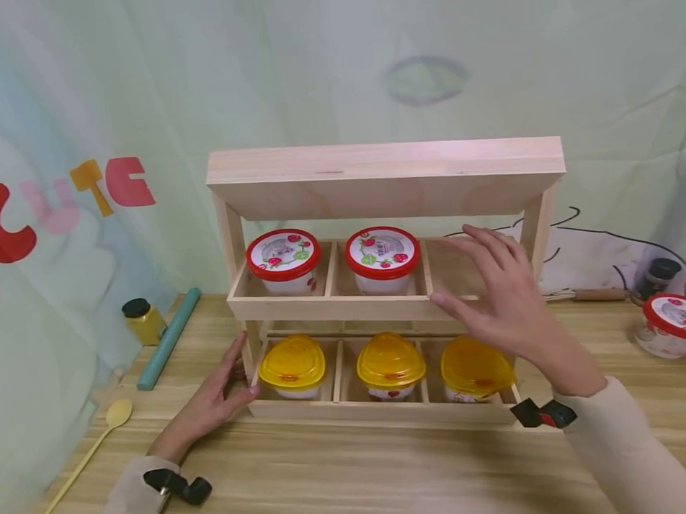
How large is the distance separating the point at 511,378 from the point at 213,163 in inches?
19.18

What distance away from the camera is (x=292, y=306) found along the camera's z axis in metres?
0.453

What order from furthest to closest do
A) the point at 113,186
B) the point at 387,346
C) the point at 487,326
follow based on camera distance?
the point at 113,186
the point at 387,346
the point at 487,326

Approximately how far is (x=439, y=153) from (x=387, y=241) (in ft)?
0.451

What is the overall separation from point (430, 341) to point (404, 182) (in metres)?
0.312

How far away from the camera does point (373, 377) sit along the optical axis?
1.588 feet

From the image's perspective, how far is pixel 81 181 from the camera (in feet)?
1.687

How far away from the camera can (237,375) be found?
0.599m

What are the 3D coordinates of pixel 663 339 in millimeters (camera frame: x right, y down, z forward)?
(518, 148, 572)

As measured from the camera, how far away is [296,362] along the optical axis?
499 millimetres

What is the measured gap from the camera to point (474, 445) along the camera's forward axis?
48.0 cm

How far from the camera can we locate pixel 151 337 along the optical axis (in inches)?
25.31

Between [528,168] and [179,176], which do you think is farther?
[179,176]

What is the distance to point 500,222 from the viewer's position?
2.129ft

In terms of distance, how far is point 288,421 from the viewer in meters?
0.527

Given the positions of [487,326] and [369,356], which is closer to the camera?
[487,326]

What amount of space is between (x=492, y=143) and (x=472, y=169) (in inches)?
1.64

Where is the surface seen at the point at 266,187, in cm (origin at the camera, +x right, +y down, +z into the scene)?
(-9.0, -9.0, 41.2)

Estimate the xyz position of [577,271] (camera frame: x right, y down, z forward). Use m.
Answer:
(0.453, 0.032, 0.684)

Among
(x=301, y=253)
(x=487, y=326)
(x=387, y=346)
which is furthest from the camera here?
(x=387, y=346)

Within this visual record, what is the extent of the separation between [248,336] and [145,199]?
33.1 cm

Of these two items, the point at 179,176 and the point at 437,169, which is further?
the point at 179,176

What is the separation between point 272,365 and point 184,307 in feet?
1.032
